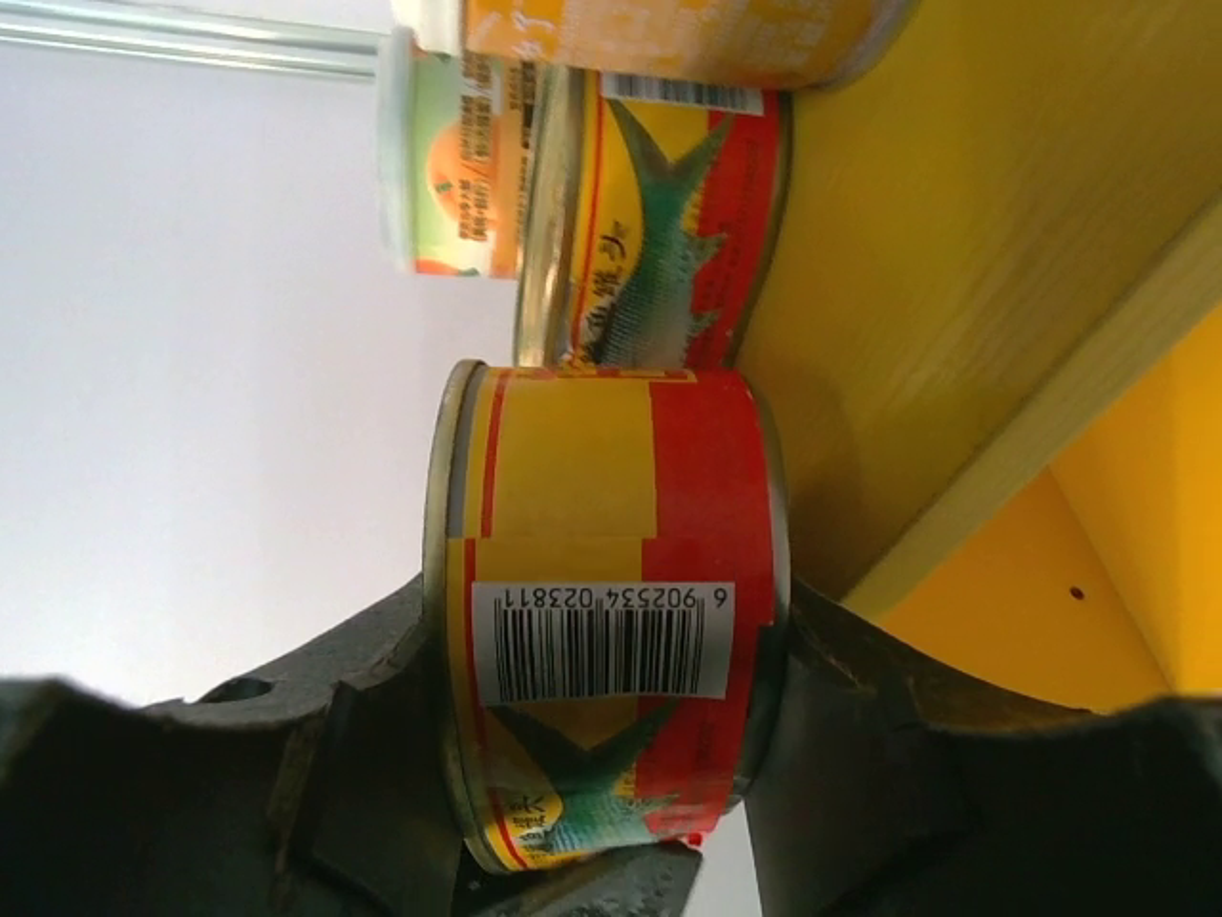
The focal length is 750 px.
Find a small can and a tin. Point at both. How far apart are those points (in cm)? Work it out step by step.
Small can: at (608, 539), depth ≈ 9.5 cm
Tin: at (736, 42), depth ≈ 11.2 cm
Difference across the image ≈ 7.6 cm
Depth difference = 11.2 − 9.5 = 1.7 cm
Total distance = √(difference across the image² + depth difference²) = √(7.6² + 1.7²) = 7.8 cm
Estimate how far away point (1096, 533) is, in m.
0.262
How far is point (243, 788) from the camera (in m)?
0.049
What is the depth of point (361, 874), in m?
0.072
